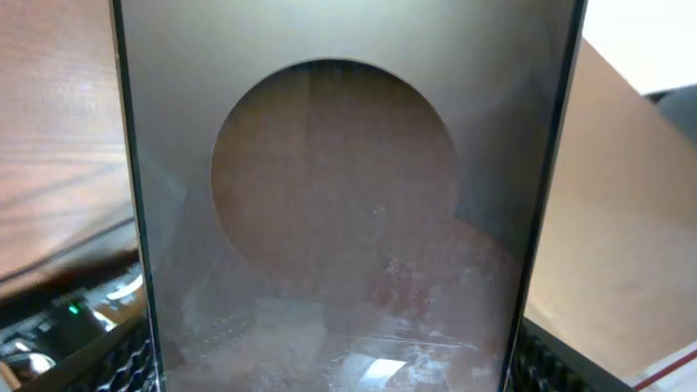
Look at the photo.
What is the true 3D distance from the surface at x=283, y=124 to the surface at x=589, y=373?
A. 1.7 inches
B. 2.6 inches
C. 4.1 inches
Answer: B.
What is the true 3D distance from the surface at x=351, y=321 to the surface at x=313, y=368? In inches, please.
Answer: 0.5 inches
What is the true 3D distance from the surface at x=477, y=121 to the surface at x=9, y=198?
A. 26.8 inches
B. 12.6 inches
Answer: B.
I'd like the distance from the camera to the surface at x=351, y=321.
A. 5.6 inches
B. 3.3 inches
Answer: B.
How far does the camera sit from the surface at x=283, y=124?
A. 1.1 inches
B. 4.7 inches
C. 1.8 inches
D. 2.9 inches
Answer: D.
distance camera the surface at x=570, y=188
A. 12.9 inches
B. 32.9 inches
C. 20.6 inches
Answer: B.
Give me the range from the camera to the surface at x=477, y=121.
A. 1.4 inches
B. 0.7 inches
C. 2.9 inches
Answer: C.
